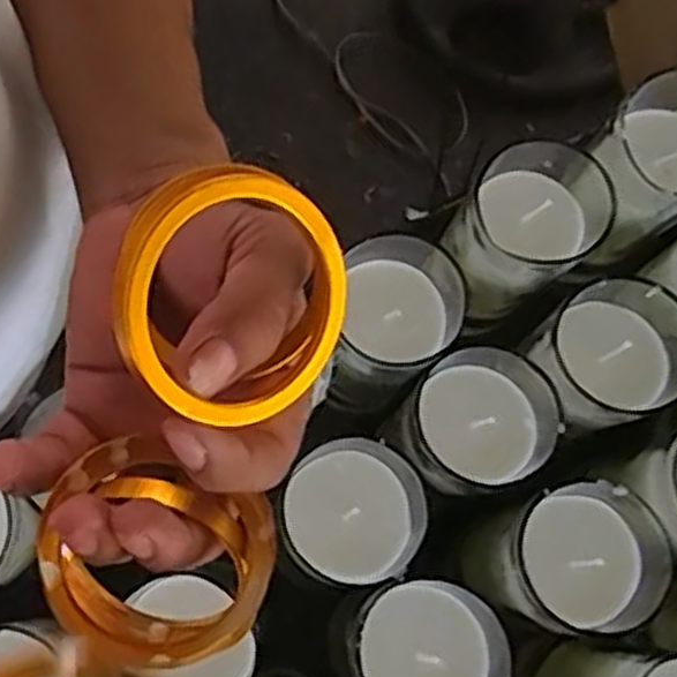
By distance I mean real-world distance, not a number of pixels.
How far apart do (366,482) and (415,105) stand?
3.938 ft

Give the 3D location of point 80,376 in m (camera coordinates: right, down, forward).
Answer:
(-0.092, 0.014, 0.315)

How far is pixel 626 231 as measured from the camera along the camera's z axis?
581mm

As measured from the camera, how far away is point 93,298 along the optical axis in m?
0.314

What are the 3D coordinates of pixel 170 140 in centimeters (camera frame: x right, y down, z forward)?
(-6.4, -7.6, 33.5)

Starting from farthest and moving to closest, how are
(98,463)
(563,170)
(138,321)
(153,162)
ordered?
(563,170) > (153,162) > (98,463) > (138,321)

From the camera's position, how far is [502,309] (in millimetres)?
599

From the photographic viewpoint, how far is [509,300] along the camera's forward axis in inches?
23.38

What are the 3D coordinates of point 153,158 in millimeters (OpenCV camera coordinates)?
(-69, -68, 330)

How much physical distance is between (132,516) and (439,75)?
4.718 feet

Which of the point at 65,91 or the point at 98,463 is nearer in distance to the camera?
the point at 98,463

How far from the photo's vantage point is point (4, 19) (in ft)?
1.149

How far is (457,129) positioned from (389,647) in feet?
3.990

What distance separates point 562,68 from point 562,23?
0.150m

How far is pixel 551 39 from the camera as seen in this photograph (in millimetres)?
1601

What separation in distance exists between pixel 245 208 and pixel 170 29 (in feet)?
0.367

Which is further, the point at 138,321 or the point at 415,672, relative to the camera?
the point at 415,672

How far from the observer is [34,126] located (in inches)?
14.19

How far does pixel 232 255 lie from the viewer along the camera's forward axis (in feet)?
0.932

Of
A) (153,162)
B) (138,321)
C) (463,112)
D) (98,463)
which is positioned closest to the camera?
(138,321)

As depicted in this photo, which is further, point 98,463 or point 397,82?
point 397,82

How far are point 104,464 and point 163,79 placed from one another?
0.154 meters

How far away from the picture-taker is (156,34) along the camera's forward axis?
0.352 m
